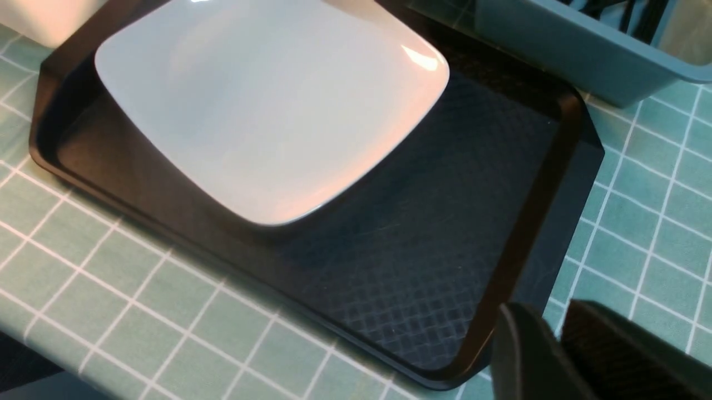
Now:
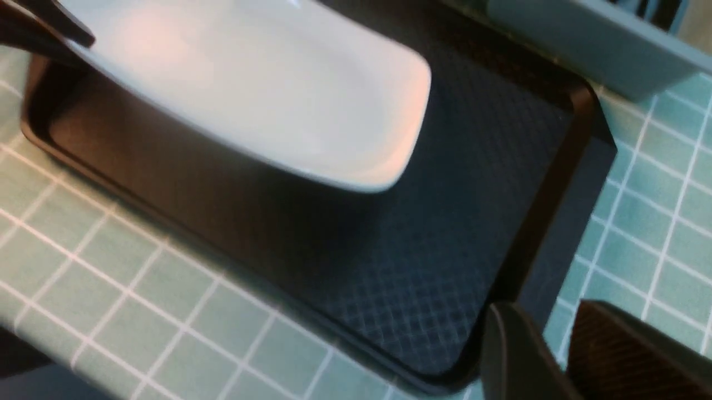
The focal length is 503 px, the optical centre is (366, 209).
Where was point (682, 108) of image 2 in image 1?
[667, 112]
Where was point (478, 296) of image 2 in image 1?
[472, 297]
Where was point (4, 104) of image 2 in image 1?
[10, 127]
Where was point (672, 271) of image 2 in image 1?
[659, 268]
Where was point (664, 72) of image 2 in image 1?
[648, 80]
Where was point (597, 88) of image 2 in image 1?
[584, 95]
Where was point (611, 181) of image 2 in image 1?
[598, 183]
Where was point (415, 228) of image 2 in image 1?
[410, 233]
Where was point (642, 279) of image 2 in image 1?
[630, 276]
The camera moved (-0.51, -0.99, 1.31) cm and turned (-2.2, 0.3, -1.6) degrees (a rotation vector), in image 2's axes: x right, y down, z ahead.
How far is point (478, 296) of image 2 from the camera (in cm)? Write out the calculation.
Match in image 1: (472, 297)
Lens distortion: small
With the camera's turn undone = (472, 297) rotated by (2.2, -0.3, 1.6) degrees = (466, 280)
Parallax in y = 280 - 296 = -16 px
Pixels from centre = 280 - 209 = 71 px
Depth = (focal length * move down - pixels from centre * move ahead) / parallax = (503 * (-0.99) - 71 * 1.31) / (-16) = (-497.97 - 93.01) / (-16) = -590.98 / (-16) = 36.9 cm
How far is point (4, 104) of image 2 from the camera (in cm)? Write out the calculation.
Match in image 1: (10, 127)
Lens distortion: small
With the camera's turn undone = (10, 127) rotated by (2.2, -0.3, 1.6) degrees = (6, 97)
Parallax in y = 97 - 104 = -7 px, too small to triangulate
Depth ~ 39.4 cm
